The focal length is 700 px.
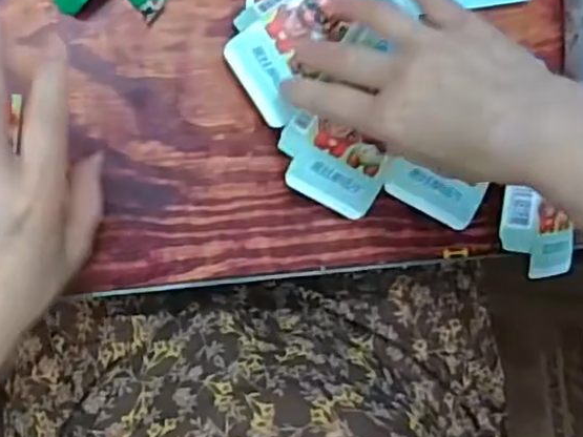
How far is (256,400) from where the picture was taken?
0.41 meters

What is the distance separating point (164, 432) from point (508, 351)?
0.78 m

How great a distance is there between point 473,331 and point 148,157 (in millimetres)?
286

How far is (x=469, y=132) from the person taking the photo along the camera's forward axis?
366 millimetres

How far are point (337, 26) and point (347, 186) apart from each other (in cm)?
10.3

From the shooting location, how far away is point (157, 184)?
0.46 metres

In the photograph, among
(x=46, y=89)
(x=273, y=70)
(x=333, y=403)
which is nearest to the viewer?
(x=46, y=89)

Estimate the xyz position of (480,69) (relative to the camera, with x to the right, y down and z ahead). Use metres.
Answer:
(0.092, -0.073, 0.364)

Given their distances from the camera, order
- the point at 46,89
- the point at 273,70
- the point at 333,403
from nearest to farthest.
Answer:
the point at 46,89 → the point at 333,403 → the point at 273,70

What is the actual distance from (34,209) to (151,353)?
0.605 ft

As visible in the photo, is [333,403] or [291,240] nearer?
[333,403]

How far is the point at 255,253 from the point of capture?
0.48 meters

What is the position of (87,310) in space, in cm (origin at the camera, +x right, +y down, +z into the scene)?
(-15.0, 6.7, 49.2)

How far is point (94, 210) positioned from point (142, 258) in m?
0.08

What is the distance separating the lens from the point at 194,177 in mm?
465

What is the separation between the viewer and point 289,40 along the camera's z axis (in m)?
0.46

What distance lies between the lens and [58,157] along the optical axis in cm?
33.7

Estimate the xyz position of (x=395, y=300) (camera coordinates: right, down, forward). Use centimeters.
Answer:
(7.6, 6.4, 54.1)

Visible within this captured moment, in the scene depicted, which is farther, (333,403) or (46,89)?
(333,403)

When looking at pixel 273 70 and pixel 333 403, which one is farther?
pixel 273 70

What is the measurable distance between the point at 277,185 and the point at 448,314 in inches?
6.96

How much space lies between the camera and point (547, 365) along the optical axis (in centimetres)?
92.4

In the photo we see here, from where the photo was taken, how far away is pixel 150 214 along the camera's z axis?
1.502 ft
